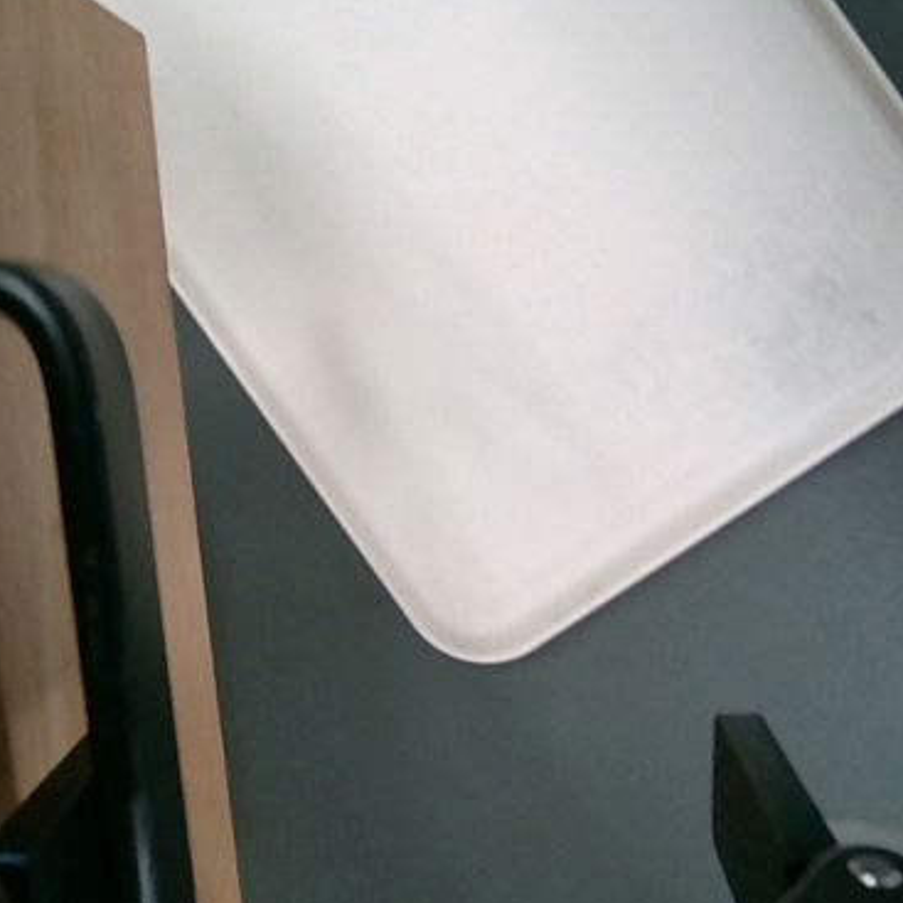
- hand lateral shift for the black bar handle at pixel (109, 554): 4 cm to the left
